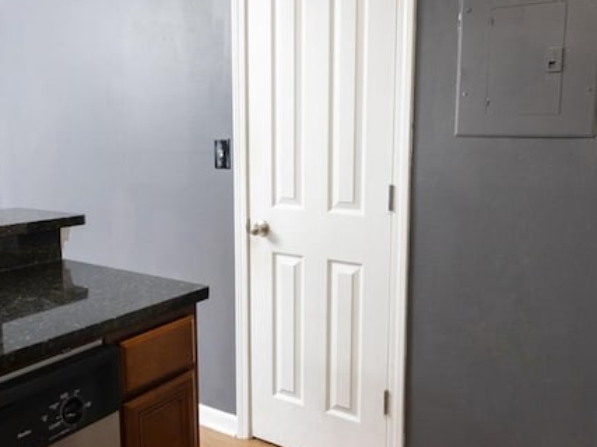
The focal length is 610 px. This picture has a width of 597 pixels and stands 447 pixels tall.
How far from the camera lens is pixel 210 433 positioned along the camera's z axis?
2607mm

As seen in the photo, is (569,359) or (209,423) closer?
(569,359)

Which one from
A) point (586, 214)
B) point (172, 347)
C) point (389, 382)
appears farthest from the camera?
point (389, 382)

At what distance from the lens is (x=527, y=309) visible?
192 centimetres

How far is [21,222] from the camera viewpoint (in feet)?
5.11

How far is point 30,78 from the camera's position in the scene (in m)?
3.09

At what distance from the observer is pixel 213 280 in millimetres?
2573

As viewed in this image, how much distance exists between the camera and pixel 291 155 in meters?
2.29

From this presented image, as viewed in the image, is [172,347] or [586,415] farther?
[586,415]

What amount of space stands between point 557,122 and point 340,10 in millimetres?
806

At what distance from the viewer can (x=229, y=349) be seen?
8.46 feet

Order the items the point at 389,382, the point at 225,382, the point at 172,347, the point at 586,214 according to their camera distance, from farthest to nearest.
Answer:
1. the point at 225,382
2. the point at 389,382
3. the point at 586,214
4. the point at 172,347

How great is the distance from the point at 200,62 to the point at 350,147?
0.76 m

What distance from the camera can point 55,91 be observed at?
9.74ft

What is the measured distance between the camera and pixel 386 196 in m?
2.10

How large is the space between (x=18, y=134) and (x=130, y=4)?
1.10 metres

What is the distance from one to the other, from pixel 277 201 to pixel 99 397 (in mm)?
1287

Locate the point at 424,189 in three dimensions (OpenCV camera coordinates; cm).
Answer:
(41, -11, 204)

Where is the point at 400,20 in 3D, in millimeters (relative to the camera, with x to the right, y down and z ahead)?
(328, -658, 1986)

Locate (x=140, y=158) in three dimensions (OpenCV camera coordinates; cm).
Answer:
(-71, -29, 269)

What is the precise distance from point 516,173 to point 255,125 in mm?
976

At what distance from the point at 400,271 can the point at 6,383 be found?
4.56 feet

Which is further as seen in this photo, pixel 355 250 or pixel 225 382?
pixel 225 382
